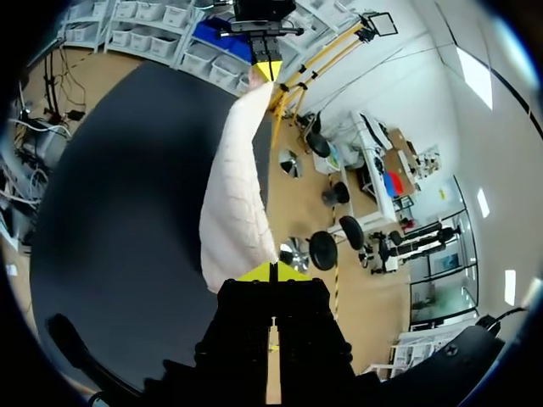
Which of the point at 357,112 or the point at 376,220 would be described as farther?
the point at 357,112

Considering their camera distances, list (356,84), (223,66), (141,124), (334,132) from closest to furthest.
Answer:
1. (141,124)
2. (223,66)
3. (356,84)
4. (334,132)

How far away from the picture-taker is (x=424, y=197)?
3.261 meters

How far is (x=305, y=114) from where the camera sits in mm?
2160

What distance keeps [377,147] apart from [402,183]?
0.875 m

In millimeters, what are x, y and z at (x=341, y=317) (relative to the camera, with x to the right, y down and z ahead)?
(712, 1259, 1547)

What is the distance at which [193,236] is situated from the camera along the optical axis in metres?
0.408

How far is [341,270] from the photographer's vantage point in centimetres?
180.2

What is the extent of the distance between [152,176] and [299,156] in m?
1.787

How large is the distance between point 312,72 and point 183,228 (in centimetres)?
185.4

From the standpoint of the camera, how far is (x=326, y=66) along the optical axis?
4.466 feet

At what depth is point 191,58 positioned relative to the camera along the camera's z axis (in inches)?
44.37

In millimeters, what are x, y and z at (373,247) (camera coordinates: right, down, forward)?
(1490, 694, 2369)

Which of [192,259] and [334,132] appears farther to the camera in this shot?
[334,132]

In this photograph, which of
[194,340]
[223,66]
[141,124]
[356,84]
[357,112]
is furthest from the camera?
[357,112]

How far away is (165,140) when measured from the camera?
44.3 cm

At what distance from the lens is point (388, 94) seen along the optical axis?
5.370 feet

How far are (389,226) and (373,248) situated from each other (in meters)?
0.885

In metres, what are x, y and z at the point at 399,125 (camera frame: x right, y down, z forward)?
(1.835, -1.138, 2.015)

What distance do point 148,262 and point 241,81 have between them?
1.743 metres

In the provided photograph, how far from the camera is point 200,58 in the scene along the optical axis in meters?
1.141

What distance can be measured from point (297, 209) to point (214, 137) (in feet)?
4.126

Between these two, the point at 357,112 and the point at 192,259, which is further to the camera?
the point at 357,112
